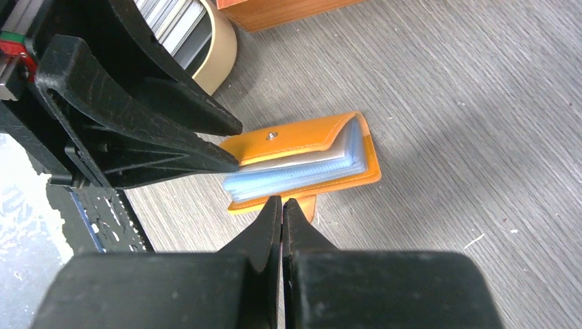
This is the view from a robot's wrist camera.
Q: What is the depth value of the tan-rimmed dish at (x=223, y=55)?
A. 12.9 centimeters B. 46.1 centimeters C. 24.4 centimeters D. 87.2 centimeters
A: C
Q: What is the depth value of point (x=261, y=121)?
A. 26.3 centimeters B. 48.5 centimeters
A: A
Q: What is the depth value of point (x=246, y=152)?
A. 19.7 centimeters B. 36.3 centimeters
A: A
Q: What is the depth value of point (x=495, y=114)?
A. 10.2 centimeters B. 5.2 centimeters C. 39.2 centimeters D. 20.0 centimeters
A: D
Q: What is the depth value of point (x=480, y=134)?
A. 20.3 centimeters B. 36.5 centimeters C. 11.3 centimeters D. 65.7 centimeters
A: A
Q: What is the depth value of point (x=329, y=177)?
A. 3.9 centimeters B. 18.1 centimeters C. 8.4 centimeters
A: B
